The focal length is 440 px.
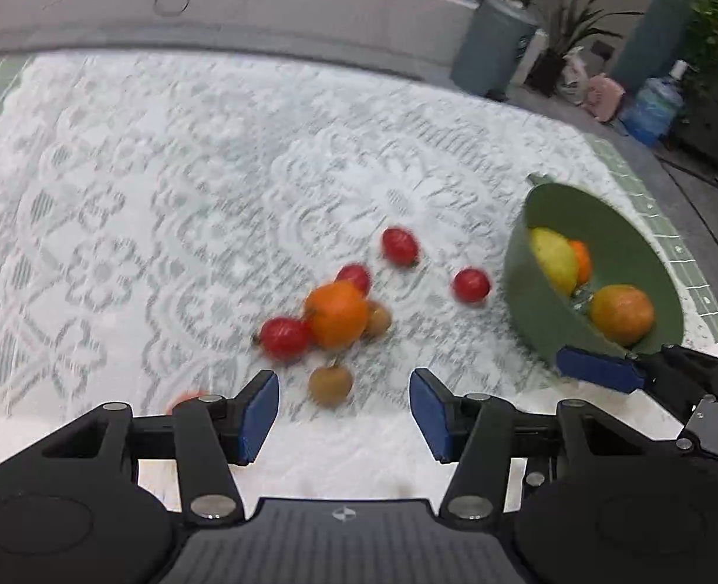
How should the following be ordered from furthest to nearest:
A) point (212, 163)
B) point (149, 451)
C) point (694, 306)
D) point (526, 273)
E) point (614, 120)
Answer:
point (614, 120), point (694, 306), point (212, 163), point (526, 273), point (149, 451)

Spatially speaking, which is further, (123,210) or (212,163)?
(212,163)

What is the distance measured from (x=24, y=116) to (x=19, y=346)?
0.968 feet

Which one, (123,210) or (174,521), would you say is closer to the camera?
(174,521)

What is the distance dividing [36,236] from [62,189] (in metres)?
0.056

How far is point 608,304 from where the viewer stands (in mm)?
361

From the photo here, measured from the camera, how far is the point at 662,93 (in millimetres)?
1859

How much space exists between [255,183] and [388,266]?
14.2cm

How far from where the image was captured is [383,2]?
145.1cm

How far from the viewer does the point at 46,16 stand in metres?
1.134

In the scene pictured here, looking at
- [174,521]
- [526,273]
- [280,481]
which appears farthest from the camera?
[526,273]

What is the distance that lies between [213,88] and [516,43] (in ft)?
4.727

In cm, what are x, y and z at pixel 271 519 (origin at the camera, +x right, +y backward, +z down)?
(-1.3, -5.9, 3.4)

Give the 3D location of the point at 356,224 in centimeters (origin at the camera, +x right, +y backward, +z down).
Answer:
(-0.2, -38.8, -6.0)

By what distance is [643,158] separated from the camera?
1.941 meters

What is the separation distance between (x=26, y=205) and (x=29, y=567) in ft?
1.209

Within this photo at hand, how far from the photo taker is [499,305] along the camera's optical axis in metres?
0.382

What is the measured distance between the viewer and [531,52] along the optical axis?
1.687 meters

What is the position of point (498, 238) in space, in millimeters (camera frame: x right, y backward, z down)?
(145, -437, -55)

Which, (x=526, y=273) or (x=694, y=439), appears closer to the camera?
(x=694, y=439)

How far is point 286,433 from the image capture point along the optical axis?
264 mm

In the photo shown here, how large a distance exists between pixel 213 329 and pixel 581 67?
234.6 cm

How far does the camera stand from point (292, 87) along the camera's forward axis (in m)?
0.500
